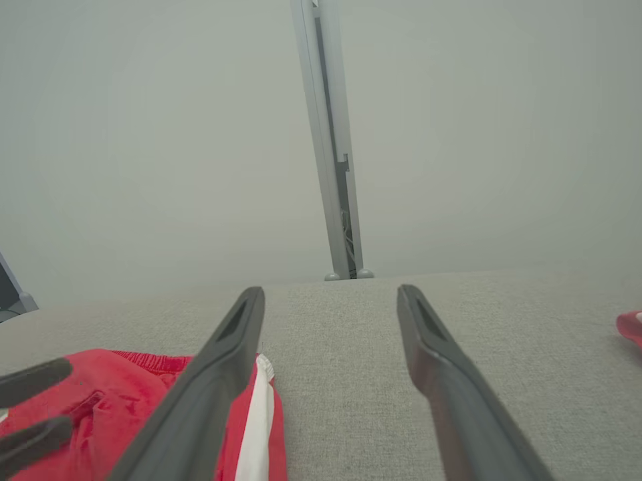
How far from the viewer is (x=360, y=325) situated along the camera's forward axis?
34.3 cm

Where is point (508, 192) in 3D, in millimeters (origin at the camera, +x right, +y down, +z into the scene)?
(365, -93, 638)

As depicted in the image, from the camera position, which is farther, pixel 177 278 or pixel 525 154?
pixel 177 278

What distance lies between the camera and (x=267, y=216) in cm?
74.5

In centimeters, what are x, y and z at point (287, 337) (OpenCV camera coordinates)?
(-3.4, 9.9, 33.9)

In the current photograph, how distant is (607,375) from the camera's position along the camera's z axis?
0.237m

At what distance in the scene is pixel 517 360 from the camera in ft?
0.868

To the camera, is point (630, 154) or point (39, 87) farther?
point (39, 87)

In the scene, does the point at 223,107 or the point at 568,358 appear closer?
the point at 568,358

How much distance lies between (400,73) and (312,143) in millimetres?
207

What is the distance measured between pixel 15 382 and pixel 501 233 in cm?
73.6

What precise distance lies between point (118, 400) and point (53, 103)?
790 mm

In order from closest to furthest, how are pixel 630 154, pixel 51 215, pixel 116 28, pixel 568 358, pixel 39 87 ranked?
1. pixel 568 358
2. pixel 630 154
3. pixel 116 28
4. pixel 39 87
5. pixel 51 215

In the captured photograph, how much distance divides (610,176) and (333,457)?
2.290 ft

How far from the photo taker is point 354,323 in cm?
34.7

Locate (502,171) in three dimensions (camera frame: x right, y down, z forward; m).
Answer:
(0.346, -0.132, 0.624)

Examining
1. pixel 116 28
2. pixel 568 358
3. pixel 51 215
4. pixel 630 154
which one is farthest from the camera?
pixel 51 215

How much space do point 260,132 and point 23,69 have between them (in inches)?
21.51

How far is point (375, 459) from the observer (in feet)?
0.678

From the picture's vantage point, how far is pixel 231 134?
685 millimetres

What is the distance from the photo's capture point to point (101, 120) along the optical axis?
717mm

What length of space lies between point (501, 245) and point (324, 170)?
1.311 ft

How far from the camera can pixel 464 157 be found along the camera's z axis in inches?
24.68
